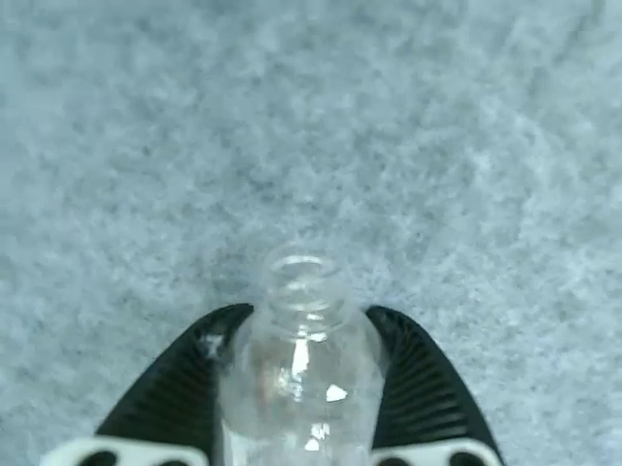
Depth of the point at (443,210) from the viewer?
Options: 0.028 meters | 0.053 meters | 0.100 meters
0.100 meters

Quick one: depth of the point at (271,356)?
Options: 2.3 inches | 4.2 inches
4.2 inches

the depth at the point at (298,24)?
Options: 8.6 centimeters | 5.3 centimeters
8.6 centimeters

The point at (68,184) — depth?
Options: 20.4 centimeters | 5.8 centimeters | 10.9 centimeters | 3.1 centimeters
10.9 centimeters

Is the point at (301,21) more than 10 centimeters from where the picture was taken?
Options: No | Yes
No

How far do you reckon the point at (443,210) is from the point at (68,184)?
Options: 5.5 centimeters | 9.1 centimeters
9.1 centimeters

